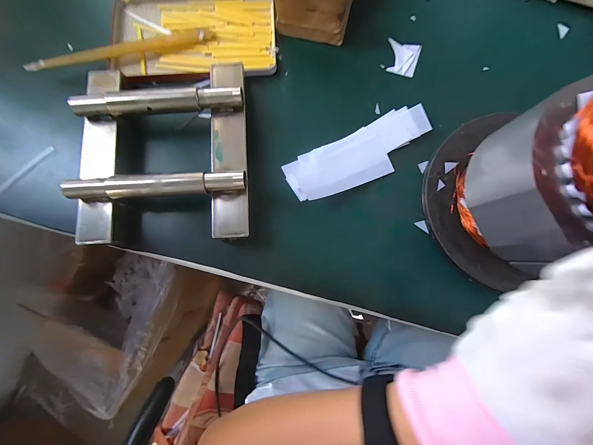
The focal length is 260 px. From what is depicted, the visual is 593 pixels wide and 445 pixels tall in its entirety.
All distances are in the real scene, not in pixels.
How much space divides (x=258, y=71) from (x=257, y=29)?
0.062m

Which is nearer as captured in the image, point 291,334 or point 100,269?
point 291,334

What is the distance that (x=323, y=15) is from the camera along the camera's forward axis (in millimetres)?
287

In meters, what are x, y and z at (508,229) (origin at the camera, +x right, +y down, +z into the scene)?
(0.185, 0.006, 0.223)

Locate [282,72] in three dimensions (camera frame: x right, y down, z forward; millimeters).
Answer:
(-17, -185, 317)

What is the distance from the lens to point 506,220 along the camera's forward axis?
22.4 centimetres

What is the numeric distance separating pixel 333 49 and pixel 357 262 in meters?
0.268

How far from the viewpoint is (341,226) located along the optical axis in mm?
324

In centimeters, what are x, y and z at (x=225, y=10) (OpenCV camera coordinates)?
(-9.1, -27.3, 33.0)

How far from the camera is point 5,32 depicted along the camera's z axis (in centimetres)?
34.9

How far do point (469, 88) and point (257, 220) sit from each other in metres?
0.299

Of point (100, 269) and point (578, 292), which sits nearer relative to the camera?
point (578, 292)

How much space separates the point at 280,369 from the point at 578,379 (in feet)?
1.205

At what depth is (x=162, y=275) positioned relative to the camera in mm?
576

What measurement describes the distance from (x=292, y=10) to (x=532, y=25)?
0.301 m

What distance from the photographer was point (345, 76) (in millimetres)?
316

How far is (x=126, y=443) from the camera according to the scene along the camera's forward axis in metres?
0.344

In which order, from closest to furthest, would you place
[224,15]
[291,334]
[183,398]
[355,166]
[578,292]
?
[578,292] < [355,166] < [224,15] < [291,334] < [183,398]

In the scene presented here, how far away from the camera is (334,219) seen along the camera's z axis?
323 mm

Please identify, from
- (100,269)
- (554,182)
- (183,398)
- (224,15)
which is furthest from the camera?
(100,269)

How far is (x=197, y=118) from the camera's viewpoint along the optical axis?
0.312 metres

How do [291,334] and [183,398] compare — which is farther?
[183,398]

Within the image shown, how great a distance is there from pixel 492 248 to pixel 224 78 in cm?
32.5
